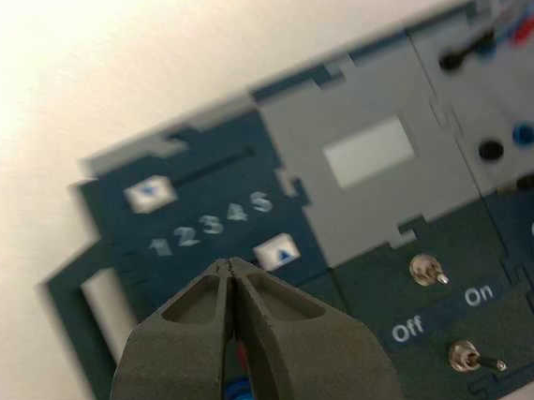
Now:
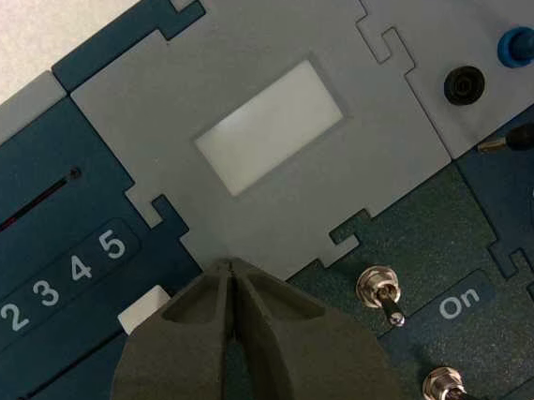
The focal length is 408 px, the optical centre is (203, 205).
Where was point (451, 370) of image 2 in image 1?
[468, 342]
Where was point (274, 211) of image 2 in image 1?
[364, 203]
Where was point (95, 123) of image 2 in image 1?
[268, 126]
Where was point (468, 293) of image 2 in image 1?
[486, 289]
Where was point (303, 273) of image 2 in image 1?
[377, 250]
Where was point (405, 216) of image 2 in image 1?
[447, 225]
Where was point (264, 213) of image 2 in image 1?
[358, 203]
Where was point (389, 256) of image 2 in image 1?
[435, 250]
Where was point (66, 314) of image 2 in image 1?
[220, 241]
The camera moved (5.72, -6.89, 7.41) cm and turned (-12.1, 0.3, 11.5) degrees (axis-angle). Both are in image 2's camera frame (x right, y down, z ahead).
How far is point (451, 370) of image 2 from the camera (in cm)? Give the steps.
Match in image 1: (468, 342)
Lens distortion: small
With the camera's turn undone = (468, 342) rotated by (12.1, -0.3, -11.5) degrees = (469, 199)
Parallax in y = 199 − 370 = -171 px
Pixels from centre = 199 − 205 = -6 px
Depth = (focal length × move down − pixels from centre × move ahead) ÷ parallax = (408 × (-6.89) − (-6) × 7.41) ÷ (-171) = (-2811.12 − (-44.46)) ÷ (-171) = -2766.66 ÷ (-171) = 16.2 cm
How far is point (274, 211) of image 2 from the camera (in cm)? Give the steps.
Match in image 1: (364, 203)
Lens distortion: small
With the camera's turn undone = (364, 203) rotated by (12.1, -0.3, -11.5) degrees = (354, 83)
Parallax in y = 83 − 211 = -128 px
Pixels from centre = 83 − 205 = -122 px
Depth = (focal length × move down − pixels from centre × move ahead) ÷ parallax = (408 × (-6.89) − (-122) × 7.41) ÷ (-128) = (-2811.12 − (-904.02)) ÷ (-128) = -1907.1 ÷ (-128) = 14.9 cm
